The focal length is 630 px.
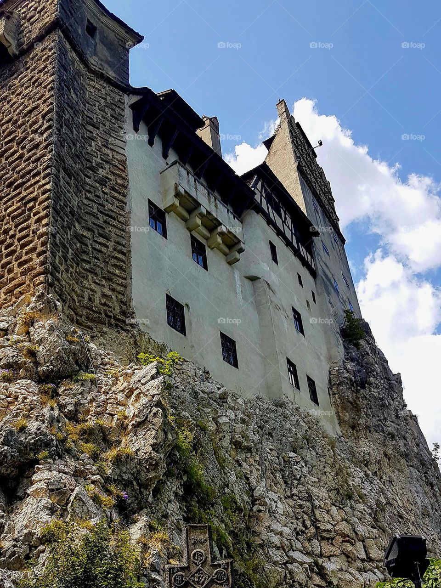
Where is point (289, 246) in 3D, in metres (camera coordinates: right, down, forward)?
(2.78, -1.90, 25.20)

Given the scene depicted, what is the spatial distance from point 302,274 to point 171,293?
35.6 ft

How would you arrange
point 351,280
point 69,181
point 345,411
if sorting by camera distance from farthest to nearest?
point 351,280
point 345,411
point 69,181

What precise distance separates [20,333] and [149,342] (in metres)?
3.48

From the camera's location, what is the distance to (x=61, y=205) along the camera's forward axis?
45.4 feet

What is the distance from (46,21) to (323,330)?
51.1 ft

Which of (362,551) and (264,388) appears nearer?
(362,551)

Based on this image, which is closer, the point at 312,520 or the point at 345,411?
the point at 312,520

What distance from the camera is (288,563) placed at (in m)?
12.9

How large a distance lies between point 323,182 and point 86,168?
74.4 ft

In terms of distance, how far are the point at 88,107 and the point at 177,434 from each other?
9.54 m

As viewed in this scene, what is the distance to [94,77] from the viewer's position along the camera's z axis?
1727 centimetres

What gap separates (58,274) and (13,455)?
499 centimetres

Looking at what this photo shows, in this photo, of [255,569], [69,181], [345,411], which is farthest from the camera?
[345,411]

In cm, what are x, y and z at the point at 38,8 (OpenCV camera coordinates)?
(-485, -760, 1669)

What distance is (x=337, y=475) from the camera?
1809 centimetres

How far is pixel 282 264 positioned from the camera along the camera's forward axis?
23.8 meters

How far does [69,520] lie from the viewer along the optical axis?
26.5ft

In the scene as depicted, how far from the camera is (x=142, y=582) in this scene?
8.06 metres

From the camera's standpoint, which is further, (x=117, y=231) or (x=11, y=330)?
(x=117, y=231)

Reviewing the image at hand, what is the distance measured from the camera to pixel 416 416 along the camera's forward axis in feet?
97.5

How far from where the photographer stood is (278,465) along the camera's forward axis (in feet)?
51.5

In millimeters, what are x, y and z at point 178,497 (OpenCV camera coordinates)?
(-718, 3480, 10695)
